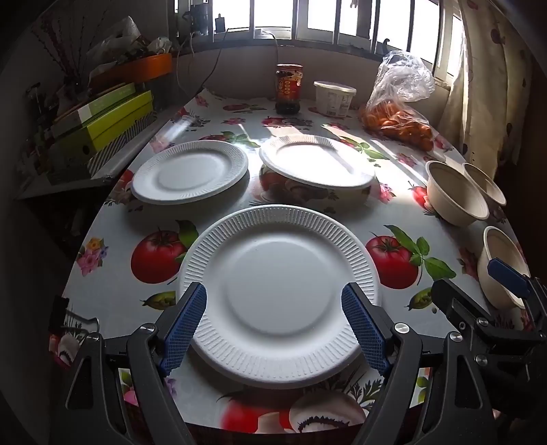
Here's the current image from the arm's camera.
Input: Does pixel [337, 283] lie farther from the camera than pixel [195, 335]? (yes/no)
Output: yes
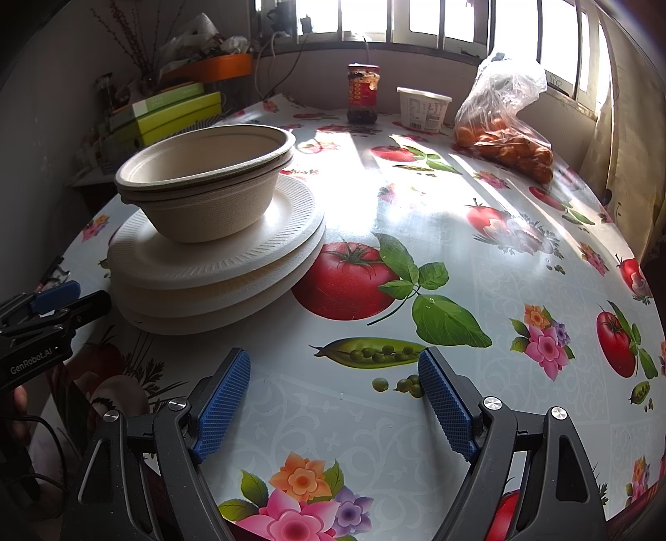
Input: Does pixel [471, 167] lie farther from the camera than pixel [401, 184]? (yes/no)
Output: yes
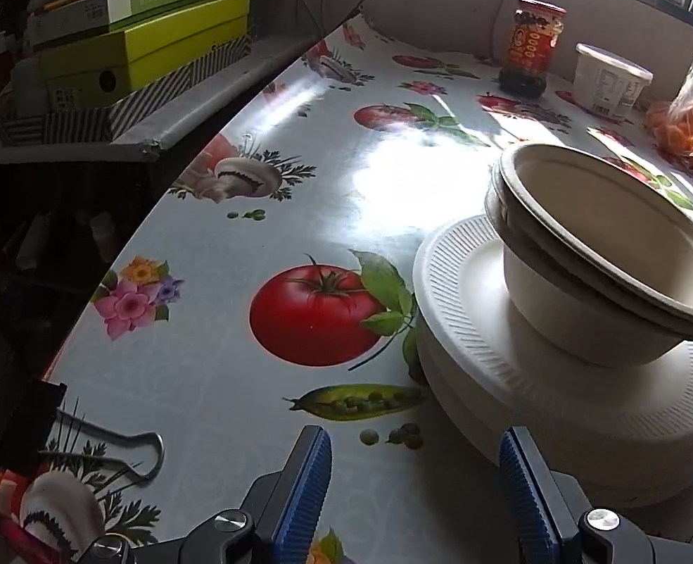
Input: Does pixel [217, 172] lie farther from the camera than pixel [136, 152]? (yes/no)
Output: no
